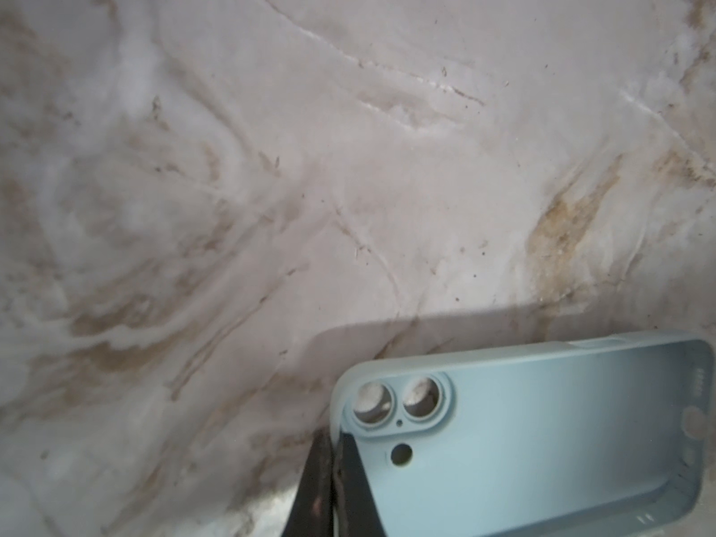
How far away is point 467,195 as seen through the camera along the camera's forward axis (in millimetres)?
114

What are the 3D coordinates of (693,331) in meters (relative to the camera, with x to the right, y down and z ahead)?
(0.146, 0.026, 0.143)

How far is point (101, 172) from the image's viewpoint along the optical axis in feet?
0.277

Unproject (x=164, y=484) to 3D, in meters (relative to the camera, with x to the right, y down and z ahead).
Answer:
(-0.061, 0.064, 0.088)

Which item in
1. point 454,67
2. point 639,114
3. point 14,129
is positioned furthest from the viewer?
point 639,114

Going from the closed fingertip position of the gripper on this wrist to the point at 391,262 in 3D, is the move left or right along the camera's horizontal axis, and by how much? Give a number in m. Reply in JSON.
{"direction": "right", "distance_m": 0.019}

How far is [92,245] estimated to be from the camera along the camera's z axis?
0.084 metres

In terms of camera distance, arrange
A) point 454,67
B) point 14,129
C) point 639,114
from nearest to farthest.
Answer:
point 14,129, point 454,67, point 639,114

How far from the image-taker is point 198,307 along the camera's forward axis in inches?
3.58

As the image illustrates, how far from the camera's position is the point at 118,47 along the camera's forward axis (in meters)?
0.086

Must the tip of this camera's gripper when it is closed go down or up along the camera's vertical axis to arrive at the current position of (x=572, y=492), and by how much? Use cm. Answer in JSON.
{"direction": "down", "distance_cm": 3.0}

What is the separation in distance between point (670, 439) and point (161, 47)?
23.9 centimetres

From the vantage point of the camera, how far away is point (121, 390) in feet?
0.281

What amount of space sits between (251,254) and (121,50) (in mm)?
66

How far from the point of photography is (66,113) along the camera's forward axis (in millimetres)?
82

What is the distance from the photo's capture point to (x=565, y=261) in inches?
4.94

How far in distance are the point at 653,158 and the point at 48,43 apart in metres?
0.215

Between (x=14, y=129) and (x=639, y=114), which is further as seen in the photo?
(x=639, y=114)

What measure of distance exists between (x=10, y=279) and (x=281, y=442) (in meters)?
0.092

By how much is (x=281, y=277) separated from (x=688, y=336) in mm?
169

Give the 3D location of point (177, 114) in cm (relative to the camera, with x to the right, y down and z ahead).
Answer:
(-5.5, -4.3, 9.0)

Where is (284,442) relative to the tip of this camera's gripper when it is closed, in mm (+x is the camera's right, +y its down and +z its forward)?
(-18, 0, 6)

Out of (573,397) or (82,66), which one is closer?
(82,66)

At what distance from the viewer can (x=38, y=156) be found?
0.081m

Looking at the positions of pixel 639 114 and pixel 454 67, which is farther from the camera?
pixel 639 114

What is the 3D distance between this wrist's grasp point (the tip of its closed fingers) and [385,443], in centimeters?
2.1

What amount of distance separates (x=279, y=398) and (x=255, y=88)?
9.4 centimetres
